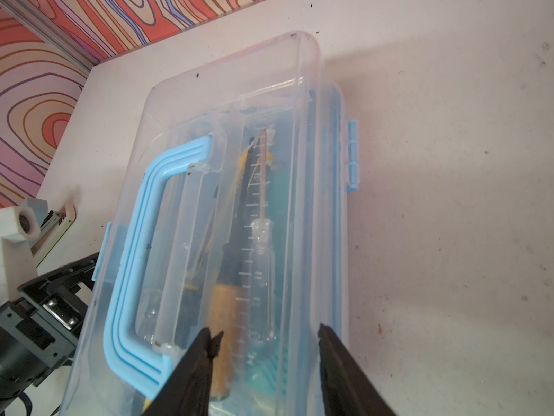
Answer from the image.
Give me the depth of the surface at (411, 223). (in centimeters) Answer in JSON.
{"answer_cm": 20.0}

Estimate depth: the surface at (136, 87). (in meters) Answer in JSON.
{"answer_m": 0.450}

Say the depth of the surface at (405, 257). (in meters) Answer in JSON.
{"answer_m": 0.194}

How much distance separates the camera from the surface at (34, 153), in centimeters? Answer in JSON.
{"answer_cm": 51.9}

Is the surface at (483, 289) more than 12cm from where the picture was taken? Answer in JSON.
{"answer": true}

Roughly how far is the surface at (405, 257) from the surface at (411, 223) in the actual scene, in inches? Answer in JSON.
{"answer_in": 1.1}

